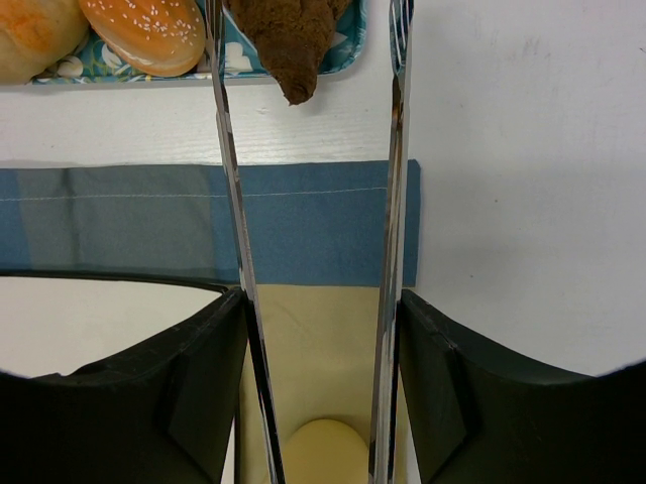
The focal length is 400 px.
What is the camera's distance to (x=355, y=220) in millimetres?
260

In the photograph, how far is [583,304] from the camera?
0.255 m

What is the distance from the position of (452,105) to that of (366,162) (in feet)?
0.208

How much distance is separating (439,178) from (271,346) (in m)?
0.159

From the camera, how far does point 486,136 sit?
24.7 cm

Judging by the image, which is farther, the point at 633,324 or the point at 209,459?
the point at 633,324

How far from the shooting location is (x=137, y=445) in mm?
64

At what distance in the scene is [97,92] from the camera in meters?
0.269

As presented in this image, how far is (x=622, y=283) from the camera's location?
0.822 feet

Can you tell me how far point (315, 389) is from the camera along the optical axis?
0.277 meters

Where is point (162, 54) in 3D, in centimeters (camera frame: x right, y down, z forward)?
(-9.0, -10.6, 22.4)

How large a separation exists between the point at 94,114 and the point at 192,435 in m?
0.258

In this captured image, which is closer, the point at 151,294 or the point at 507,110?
the point at 507,110

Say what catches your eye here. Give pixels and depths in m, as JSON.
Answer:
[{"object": "bread", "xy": [288, 35], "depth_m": 0.206}]

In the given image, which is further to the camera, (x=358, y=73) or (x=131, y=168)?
(x=131, y=168)

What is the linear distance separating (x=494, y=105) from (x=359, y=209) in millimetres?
105

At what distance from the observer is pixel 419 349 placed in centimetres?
10.3

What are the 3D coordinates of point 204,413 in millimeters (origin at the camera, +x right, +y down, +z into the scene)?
(-28, 42, 95)
